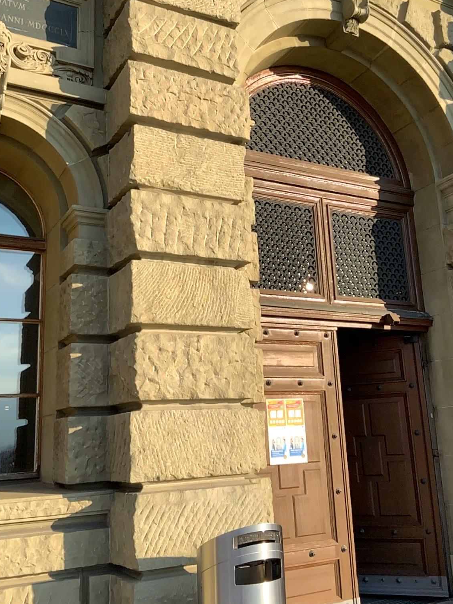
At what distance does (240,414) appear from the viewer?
4472 mm

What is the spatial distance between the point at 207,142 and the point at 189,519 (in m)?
2.71

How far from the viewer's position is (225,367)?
14.8 ft

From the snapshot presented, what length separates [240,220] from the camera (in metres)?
4.83

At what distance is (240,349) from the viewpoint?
457 centimetres

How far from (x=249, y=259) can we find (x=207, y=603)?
2.32m

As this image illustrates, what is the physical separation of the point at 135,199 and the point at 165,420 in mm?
1548

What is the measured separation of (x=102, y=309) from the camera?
4.64 meters

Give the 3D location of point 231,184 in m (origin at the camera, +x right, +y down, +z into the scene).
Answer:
(0.04, -0.90, 4.86)

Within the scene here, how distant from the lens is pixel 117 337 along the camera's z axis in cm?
456

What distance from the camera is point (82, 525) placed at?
4.22 meters

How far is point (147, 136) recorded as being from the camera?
180 inches

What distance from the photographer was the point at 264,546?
142 inches

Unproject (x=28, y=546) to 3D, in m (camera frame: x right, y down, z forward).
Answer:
(-1.25, 1.54, 4.09)

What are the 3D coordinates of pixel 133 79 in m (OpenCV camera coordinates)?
(-0.69, -1.64, 4.67)

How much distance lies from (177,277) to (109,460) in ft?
4.47
